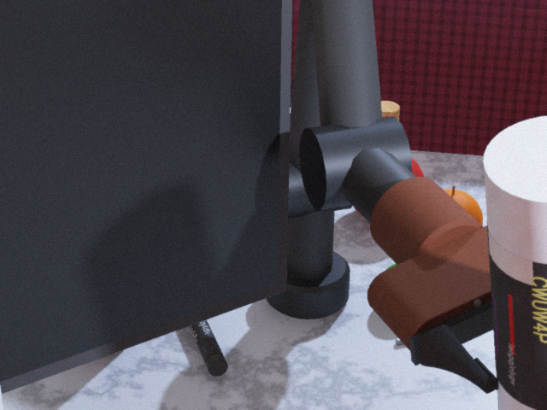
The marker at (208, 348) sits 1.17 meters from the camera.
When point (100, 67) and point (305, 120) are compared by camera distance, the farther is point (305, 120).
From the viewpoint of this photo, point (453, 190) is 1.31 meters away.
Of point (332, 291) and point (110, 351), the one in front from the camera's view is point (110, 351).
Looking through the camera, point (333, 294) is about 1.23 meters away.
